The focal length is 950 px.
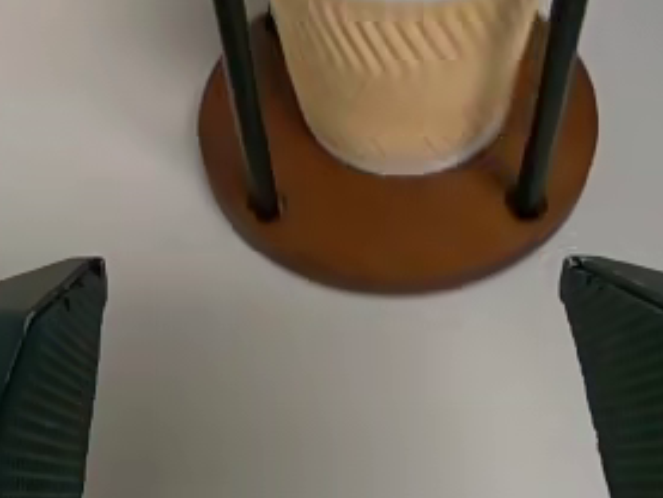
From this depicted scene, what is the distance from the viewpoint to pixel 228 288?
0.780 feet

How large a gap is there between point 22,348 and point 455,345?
164 mm

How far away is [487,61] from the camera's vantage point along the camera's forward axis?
0.668 ft

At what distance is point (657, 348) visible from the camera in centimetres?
8.5

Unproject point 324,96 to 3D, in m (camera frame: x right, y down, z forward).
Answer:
(-0.002, -0.035, 0.219)

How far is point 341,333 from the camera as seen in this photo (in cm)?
23.0

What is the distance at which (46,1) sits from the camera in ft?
0.953

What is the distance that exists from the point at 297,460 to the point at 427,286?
5.1 cm

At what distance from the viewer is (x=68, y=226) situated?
24.8cm

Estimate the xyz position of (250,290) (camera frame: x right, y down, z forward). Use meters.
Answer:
(-0.021, 0.010, 0.237)

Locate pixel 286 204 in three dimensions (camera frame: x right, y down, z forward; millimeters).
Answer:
(-12, -11, 238)

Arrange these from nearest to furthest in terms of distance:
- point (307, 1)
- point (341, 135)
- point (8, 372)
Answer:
point (8, 372), point (307, 1), point (341, 135)

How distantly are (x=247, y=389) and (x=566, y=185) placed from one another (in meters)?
0.092

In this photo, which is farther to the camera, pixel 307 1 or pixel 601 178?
pixel 601 178

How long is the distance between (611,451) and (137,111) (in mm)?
197

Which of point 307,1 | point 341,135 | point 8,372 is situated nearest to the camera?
point 8,372

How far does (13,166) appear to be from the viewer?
259mm

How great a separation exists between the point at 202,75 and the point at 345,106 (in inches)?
2.80

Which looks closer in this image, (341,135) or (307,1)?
(307,1)

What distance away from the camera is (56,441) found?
79 mm

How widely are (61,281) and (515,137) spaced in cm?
17.3

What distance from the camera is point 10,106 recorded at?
270 mm
